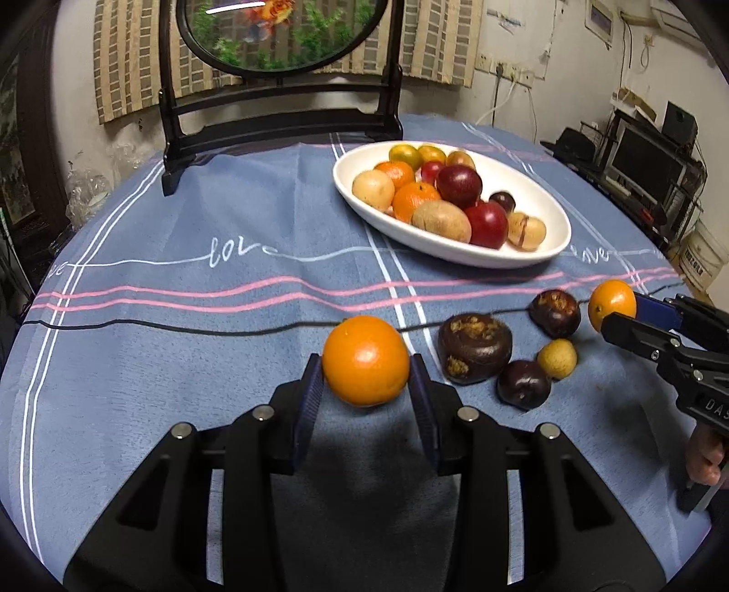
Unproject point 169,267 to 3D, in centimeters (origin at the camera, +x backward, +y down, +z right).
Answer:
(-19.0, -1.7, -16.1)

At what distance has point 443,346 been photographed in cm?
15.0

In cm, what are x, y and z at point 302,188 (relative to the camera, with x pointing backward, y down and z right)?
(-27.0, -10.3, -6.3)

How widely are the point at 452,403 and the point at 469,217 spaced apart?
0.16 m

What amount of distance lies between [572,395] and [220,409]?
0.22m

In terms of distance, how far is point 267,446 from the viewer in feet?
0.22

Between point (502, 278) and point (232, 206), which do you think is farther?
point (232, 206)

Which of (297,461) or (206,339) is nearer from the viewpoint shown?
(297,461)

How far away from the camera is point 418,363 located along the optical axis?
0.365ft

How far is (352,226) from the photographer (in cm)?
23.3

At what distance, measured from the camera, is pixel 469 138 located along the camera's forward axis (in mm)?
460

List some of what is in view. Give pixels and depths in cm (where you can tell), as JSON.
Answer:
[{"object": "monitor", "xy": [647, 160]}, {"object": "dark plum", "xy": [523, 384], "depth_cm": 12.7}, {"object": "white plate", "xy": [538, 255], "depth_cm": 17.8}, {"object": "small yellow fruit", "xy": [557, 359], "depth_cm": 14.1}]

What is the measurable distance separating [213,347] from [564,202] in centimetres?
45.7

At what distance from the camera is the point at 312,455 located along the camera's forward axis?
0.12 m

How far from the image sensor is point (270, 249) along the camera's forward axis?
205mm

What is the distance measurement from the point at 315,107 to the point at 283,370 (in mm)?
1031

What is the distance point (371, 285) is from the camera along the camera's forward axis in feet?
0.63

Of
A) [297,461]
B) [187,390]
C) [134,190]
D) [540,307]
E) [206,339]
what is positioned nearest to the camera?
[297,461]
